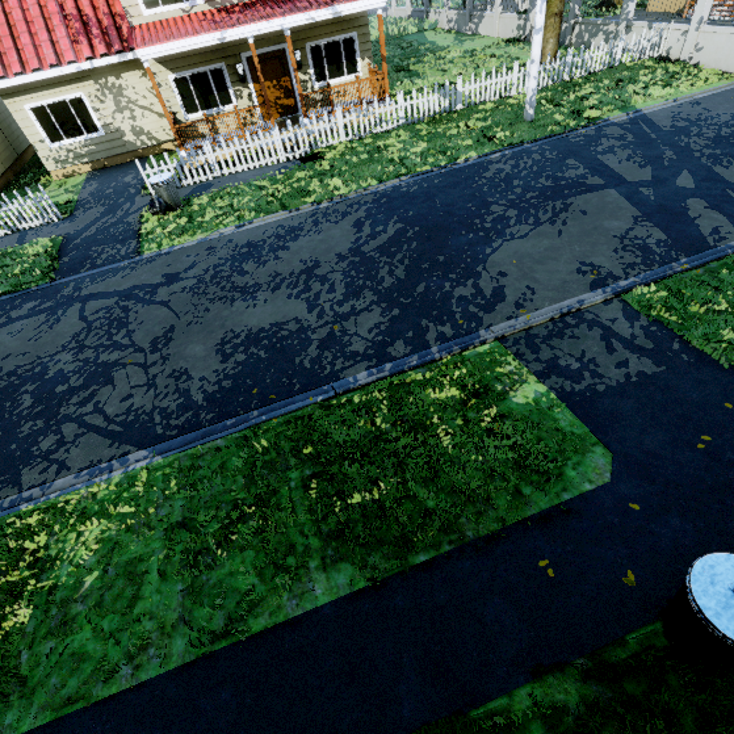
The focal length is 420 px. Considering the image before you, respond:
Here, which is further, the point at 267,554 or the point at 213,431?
the point at 213,431

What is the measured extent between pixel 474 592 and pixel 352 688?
1406mm

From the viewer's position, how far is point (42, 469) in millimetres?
6231

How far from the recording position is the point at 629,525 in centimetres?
437

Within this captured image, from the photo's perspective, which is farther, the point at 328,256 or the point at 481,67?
the point at 481,67

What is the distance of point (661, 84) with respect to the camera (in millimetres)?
14628

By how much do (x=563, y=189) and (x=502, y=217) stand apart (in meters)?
1.93

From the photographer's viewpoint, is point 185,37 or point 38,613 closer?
point 38,613

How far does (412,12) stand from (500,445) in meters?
40.0

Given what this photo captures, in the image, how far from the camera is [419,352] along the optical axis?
6884 mm

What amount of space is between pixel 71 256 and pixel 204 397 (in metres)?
7.85

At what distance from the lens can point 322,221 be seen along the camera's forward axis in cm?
1083

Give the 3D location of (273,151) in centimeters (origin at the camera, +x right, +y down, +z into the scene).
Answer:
(-314, -723, 1409)

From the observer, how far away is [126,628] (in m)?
4.37

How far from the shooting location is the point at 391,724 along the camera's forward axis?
3517mm

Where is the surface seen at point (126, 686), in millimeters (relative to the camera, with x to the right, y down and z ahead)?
(-2292, 3039, 3988)

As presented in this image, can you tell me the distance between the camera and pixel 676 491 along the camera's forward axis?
455 centimetres

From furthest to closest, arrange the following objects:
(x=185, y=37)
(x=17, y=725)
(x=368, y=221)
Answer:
1. (x=185, y=37)
2. (x=368, y=221)
3. (x=17, y=725)

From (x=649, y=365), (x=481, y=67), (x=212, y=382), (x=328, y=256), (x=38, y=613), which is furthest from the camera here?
(x=481, y=67)

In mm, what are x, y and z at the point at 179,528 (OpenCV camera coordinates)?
(-2307, 1980, 5142)

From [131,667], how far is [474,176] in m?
12.1

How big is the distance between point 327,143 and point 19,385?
460 inches

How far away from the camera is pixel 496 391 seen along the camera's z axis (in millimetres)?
5978
